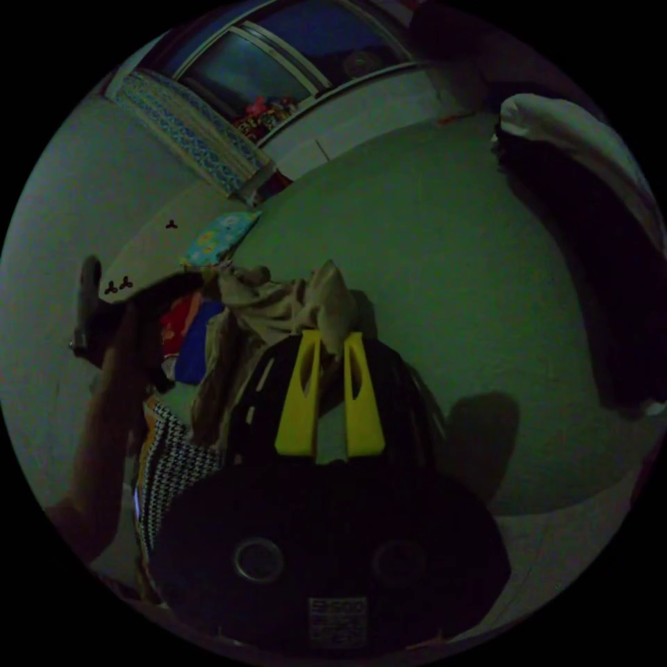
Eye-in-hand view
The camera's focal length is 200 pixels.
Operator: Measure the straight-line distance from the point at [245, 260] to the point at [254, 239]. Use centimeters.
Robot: around 21.1 cm
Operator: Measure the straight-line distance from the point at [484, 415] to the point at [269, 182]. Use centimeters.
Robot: around 223.6 cm
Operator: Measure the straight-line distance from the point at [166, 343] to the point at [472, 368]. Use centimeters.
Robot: around 116.8 cm
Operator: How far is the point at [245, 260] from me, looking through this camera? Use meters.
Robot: around 0.827 m
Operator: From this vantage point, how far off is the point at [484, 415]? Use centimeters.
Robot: around 12.7 cm
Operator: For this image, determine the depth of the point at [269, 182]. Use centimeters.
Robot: around 149.6 cm
